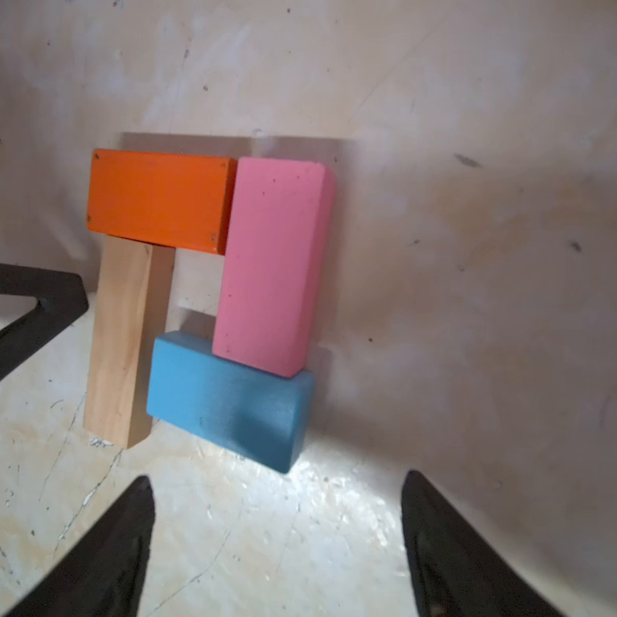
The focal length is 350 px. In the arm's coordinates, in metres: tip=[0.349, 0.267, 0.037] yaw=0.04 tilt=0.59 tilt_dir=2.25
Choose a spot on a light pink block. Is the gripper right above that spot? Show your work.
Light pink block: at (284, 191)
Where the gripper would land: (292, 473)
Error right in the picture ~ -0.001 m
Error up in the picture ~ 0.081 m
Picture right, in the arm's axes = (cos(yaw), sin(yaw)) = (cos(0.04), sin(0.04)) = (0.999, 0.040)
Picture up, in the arm's axes = (-sin(yaw), cos(yaw)) = (-0.040, 0.999)
Move = error right * picture right + error up * picture up = -0.001 * (0.999, 0.040) + 0.081 * (-0.040, 0.999) = (-0.004, 0.081) m
Target = tip + move = (0.349, 0.267) + (-0.004, 0.081) = (0.345, 0.348) m
Length of the move = sqrt((-0.004)**2 + 0.081**2) = 0.081 m
Lined up (within 0.02 m)? 0.081 >= 0.02, so no
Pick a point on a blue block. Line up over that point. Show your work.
Blue block: at (243, 407)
Where the gripper would land: (292, 473)
Error right in the picture ~ -0.016 m
Error up in the picture ~ 0.019 m
Picture right, in the arm's axes = (cos(yaw), sin(yaw)) = (cos(0.04), sin(0.04)) = (0.999, 0.040)
Picture up, in the arm's axes = (-sin(yaw), cos(yaw)) = (-0.040, 0.999)
Move = error right * picture right + error up * picture up = -0.016 * (0.999, 0.040) + 0.019 * (-0.040, 0.999) = (-0.017, 0.018) m
Target = tip + move = (0.349, 0.267) + (-0.017, 0.018) = (0.332, 0.285) m
Length of the move = sqrt((-0.017)**2 + 0.018**2) = 0.025 m
Lined up before the move (within 0.02 m)? 0.025 >= 0.02, so no
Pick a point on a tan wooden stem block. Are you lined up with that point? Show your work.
Tan wooden stem block: at (137, 264)
Where the gripper would land: (292, 473)
Error right in the picture ~ -0.061 m
Error up in the picture ~ 0.063 m
Picture right, in the arm's axes = (cos(yaw), sin(yaw)) = (cos(0.04), sin(0.04)) = (0.999, 0.040)
Picture up, in the arm's axes = (-sin(yaw), cos(yaw)) = (-0.040, 0.999)
Move = error right * picture right + error up * picture up = -0.061 * (0.999, 0.040) + 0.063 * (-0.040, 0.999) = (-0.063, 0.060) m
Target = tip + move = (0.349, 0.267) + (-0.063, 0.060) = (0.286, 0.327) m
Length of the move = sqrt((-0.063)**2 + 0.060**2) = 0.087 m
Lined up (within 0.02 m)? 0.087 >= 0.02, so no
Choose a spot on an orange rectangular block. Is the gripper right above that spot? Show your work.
Orange rectangular block: at (161, 198)
Where the gripper would land: (292, 473)
Error right in the picture ~ -0.047 m
Error up in the picture ~ 0.084 m
Picture right, in the arm's axes = (cos(yaw), sin(yaw)) = (cos(0.04), sin(0.04)) = (0.999, 0.040)
Picture up, in the arm's axes = (-sin(yaw), cos(yaw)) = (-0.040, 0.999)
Move = error right * picture right + error up * picture up = -0.047 * (0.999, 0.040) + 0.084 * (-0.040, 0.999) = (-0.050, 0.082) m
Target = tip + move = (0.349, 0.267) + (-0.050, 0.082) = (0.299, 0.349) m
Length of the move = sqrt((-0.050)**2 + 0.082**2) = 0.096 m
Lined up (within 0.02 m)? 0.096 >= 0.02, so no
